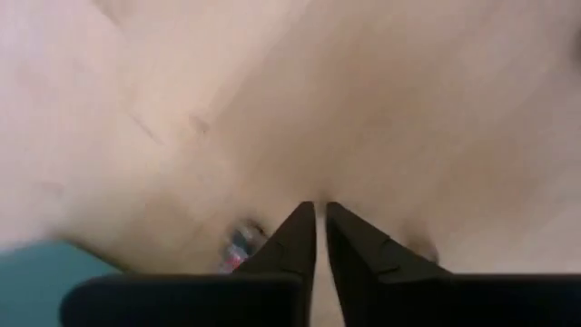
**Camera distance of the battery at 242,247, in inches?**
4.8 inches

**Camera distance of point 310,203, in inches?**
4.1 inches

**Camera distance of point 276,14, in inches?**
3.6 inches

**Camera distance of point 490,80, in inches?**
3.3 inches

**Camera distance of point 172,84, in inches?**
4.2 inches

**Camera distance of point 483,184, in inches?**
3.7 inches

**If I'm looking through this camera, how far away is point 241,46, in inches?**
3.8 inches

